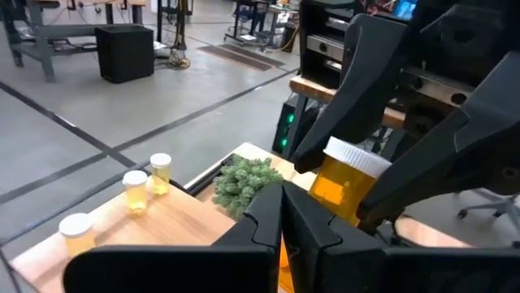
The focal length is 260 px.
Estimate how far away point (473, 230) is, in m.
1.97
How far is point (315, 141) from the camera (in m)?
0.13
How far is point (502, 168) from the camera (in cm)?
10.7
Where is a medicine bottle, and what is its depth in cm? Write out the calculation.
Location: (353, 167)
Endpoints: (321, 166), (367, 191)
Apparent size = sqrt((367 - 321)^2 + (191 - 166)^2) = 52 px
Actual size ≈ 2.3 cm
Depth = focal length * actual size / apparent size = 260 * 2.3 / 52 = 11.5 cm
